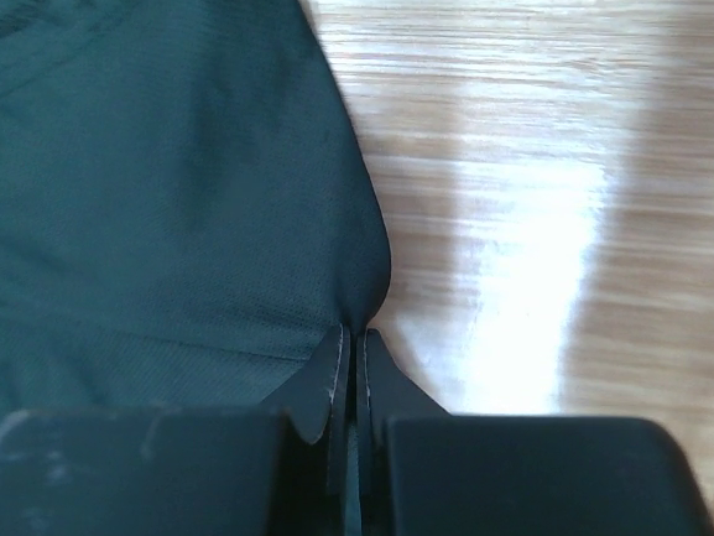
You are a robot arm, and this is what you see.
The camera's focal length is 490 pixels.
Point x=230, y=327 and the cloth @ x=188, y=178 sit about 0.052 m from each other.
The cloth @ x=188, y=178 sits 0.154 m from the camera.
Of point x=265, y=97 and point x=230, y=327, the one nearer the lens is point x=265, y=97.
The estimated depth of point x=95, y=30 from the camera is 0.144 m.
